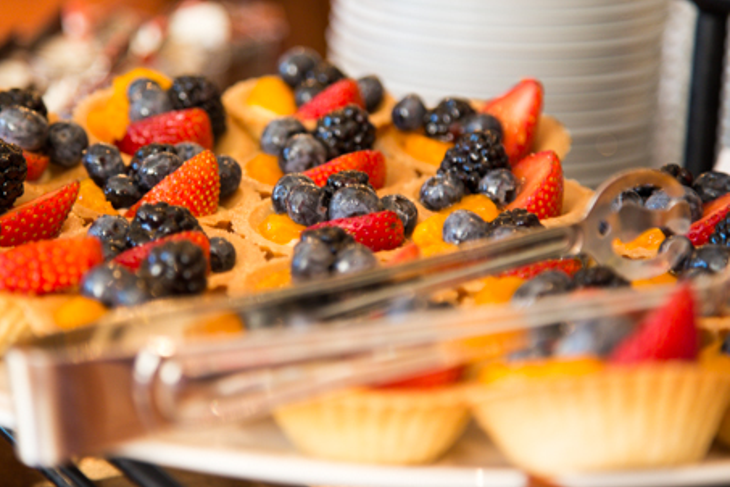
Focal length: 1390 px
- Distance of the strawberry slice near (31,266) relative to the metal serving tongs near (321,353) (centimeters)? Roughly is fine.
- 13 centimeters
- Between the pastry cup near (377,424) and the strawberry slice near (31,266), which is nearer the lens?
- the pastry cup
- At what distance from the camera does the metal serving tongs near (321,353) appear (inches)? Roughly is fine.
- 15 inches
